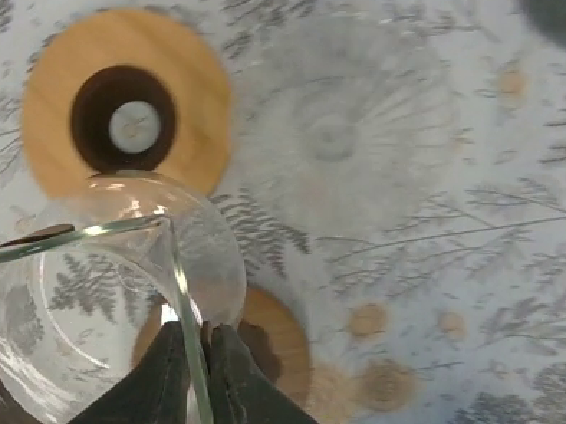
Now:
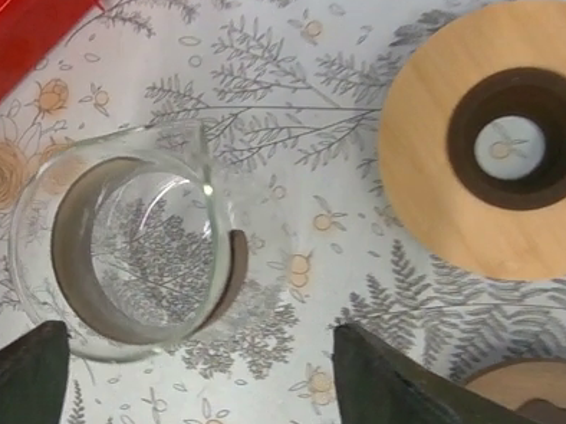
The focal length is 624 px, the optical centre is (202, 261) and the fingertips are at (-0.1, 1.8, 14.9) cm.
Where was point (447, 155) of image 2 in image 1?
[76, 150]
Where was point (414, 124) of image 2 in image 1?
[44, 133]
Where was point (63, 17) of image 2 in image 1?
out of view
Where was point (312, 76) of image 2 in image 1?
out of view
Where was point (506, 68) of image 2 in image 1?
[94, 72]
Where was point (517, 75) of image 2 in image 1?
[105, 75]
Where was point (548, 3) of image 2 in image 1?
[112, 13]
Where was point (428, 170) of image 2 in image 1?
[67, 165]
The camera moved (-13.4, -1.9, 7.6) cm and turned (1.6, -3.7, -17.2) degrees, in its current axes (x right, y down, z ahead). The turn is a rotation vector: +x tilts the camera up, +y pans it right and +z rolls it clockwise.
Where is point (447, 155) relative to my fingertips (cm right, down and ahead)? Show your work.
In image 1: (76, 150)
Lens distortion: small
Without the rotation = (76, 150) rotated by (-1.6, 3.7, 17.2) degrees = (153, 143)
Disparity in x = 153 - 447 = -294 px
Pixels from centre = 153 - 202 = -49 px
Depth = (focal length * move right - pixels from centre * move ahead) / disparity = (624 * (-13.4) - (-49) * 7.6) / (-294) = (-8361.6 - (-372.4)) / (-294) = -7989.2 / (-294) = 27.2 cm
Right of the camera = (x - centre x) * depth / focal length = (447 - 202) * 27.2 / 624 = 10.7 cm
Down from the camera = (y - centre y) * depth / focal length = (155 - 261) * 27.2 / 624 = -4.6 cm
From the fingertips = (right, down, depth) - fingertips = (10.7, -4.6, 27.2) - (-0.1, 1.8, 14.9) = (10.8, -6.4, 12.3) cm
Between the fingers? no
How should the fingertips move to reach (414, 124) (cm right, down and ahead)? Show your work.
In image 1: (44, 133)
Lens distortion: small
Without the rotation = (44, 133) rotated by (-1.6, 3.7, 17.2) degrees = (128, 118)
Disparity in x = 128 - 414 = -286 px
Pixels from centre = 128 - 202 = -74 px
Depth = (focal length * move right - pixels from centre * move ahead) / disparity = (624 * (-13.4) - (-74) * 7.6) / (-286) = (-8361.6 - (-562.4)) / (-286) = -7799.2 / (-286) = 27.3 cm
Right of the camera = (x - centre x) * depth / focal length = (414 - 202) * 27.3 / 624 = 9.3 cm
Down from the camera = (y - centre y) * depth / focal length = (124 - 261) * 27.3 / 624 = -6.0 cm
From the fingertips = (right, down, depth) - fingertips = (9.3, -6.0, 27.3) - (-0.1, 1.8, 14.9) = (9.4, -7.8, 12.4) cm
Between the fingers? no
